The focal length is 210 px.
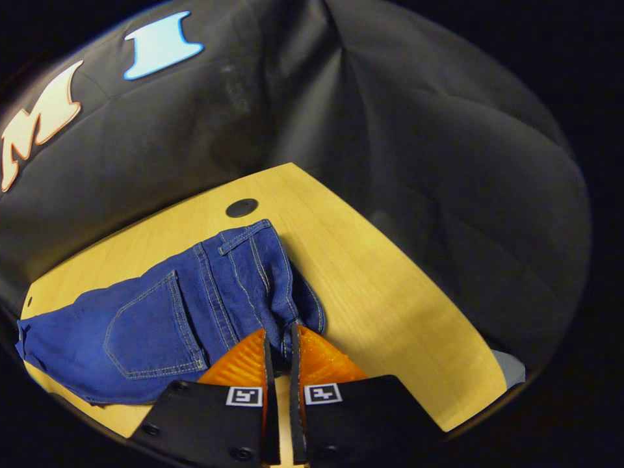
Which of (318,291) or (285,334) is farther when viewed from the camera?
(318,291)

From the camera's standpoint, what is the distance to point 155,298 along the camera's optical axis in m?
0.15

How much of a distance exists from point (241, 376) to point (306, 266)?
0.448ft

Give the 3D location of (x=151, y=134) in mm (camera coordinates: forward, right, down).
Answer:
(242, -275, -208)

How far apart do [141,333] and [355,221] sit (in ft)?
0.89

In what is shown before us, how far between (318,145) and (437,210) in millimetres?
354

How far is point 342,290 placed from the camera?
0.17 m

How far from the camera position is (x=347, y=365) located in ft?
0.27

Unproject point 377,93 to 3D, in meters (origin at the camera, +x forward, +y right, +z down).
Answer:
(0.391, 0.187, -0.405)

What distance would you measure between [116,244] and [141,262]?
0.15 metres

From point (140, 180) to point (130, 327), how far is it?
31.5cm

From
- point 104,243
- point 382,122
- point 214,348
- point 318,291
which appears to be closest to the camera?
point 214,348

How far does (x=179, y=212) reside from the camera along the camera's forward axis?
322 mm

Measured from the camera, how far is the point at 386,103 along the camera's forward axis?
1.341ft

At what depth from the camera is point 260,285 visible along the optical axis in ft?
0.49

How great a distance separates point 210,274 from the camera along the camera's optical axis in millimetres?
171

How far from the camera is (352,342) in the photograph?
13.2 centimetres

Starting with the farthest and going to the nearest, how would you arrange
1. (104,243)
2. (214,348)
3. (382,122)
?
1. (382,122)
2. (104,243)
3. (214,348)

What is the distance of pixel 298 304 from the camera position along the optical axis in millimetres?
155

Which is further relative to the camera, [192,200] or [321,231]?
[192,200]

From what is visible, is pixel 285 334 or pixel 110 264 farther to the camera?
pixel 110 264

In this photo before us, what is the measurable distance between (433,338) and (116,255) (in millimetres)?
467

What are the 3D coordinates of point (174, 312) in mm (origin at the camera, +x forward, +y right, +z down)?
(139, -118, 80)
